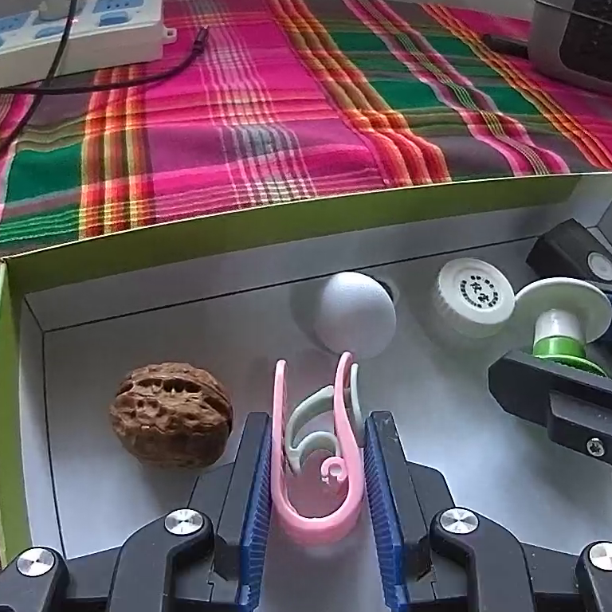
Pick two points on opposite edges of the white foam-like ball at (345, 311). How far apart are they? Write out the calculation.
True size: about 2.3 cm
Endpoints: (316, 303), (395, 327)
Size in pixels = sqrt((395 - 316)^2 + (327 - 303)^2) = 83 px
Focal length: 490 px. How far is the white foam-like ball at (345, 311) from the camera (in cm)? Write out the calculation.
Depth = focal length * true size / size in pixels = 490 * 2.3 / 83 = 13.6 cm
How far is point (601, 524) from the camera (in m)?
0.122
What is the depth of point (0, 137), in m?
0.200
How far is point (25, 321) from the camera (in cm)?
12.2
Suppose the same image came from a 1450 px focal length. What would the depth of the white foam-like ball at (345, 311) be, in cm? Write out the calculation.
Depth = focal length * true size / size in pixels = 1450 * 2.3 / 83 = 40.2 cm
